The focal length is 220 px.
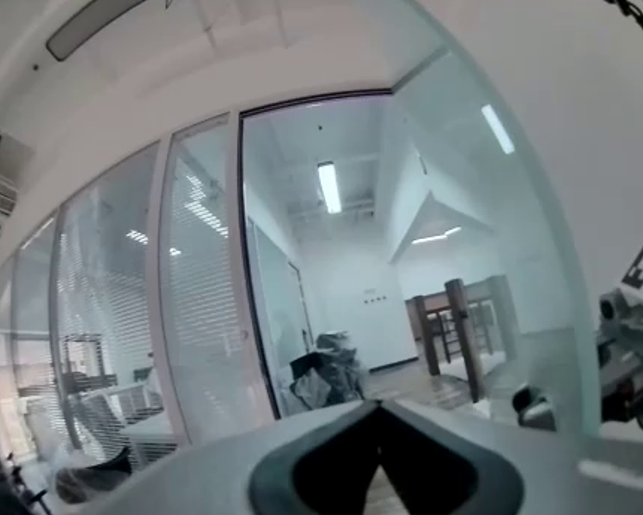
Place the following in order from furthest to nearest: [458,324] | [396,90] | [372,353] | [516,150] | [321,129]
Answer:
[372,353] > [321,129] > [458,324] > [396,90] > [516,150]

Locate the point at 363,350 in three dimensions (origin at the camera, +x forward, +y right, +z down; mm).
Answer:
(3496, 666, 1546)

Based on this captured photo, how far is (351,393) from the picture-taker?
1.820m

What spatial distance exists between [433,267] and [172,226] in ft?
12.849

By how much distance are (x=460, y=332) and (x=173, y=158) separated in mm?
2278

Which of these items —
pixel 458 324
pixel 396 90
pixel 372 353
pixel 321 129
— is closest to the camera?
pixel 396 90

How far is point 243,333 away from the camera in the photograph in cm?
78.4

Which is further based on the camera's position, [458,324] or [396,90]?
[458,324]

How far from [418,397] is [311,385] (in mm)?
1336

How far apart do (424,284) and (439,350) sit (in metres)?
1.297

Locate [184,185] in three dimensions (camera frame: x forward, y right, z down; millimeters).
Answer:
(997, -638, -338)

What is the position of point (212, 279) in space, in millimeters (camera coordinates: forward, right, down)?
(853, -422, 78)

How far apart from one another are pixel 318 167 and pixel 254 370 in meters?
2.228

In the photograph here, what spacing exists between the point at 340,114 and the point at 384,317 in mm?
3059

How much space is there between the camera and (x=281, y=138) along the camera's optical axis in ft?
8.768

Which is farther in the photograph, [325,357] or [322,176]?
[322,176]

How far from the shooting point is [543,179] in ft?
1.596

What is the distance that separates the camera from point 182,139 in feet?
3.595

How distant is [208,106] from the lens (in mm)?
1127

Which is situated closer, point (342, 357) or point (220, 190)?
point (220, 190)

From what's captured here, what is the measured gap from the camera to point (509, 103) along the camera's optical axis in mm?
549

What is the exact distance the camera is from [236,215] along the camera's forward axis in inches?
36.00

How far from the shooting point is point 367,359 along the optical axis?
344.4 cm
